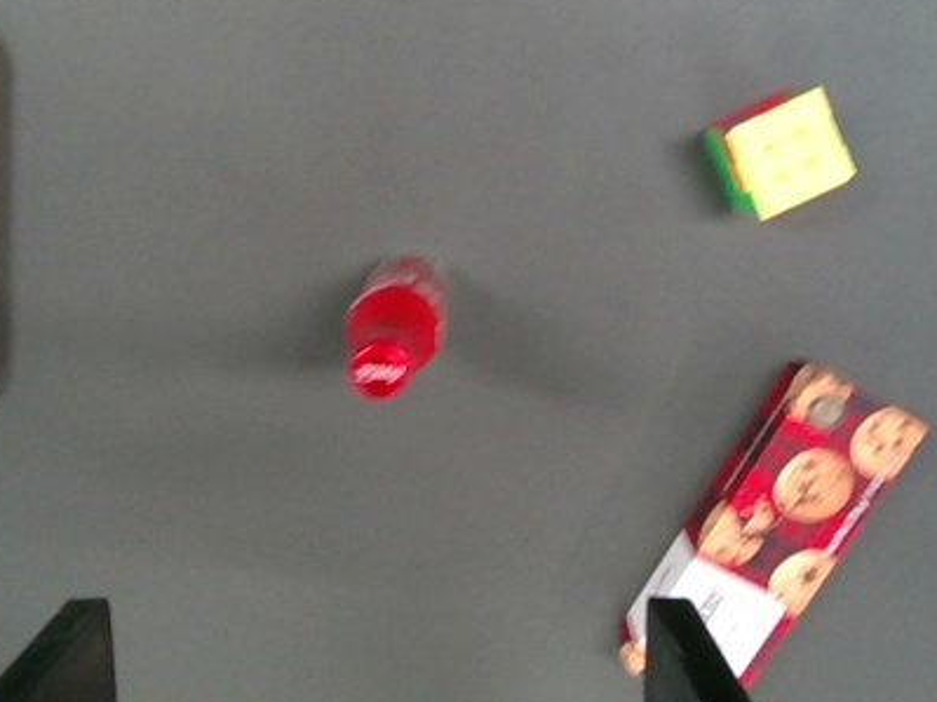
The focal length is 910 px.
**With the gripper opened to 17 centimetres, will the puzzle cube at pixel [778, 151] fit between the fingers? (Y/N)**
Y

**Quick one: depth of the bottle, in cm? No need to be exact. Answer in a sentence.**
Its depth is about 47 centimetres.

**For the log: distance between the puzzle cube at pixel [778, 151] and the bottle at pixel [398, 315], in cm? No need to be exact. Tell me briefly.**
Around 24 centimetres, point to point.

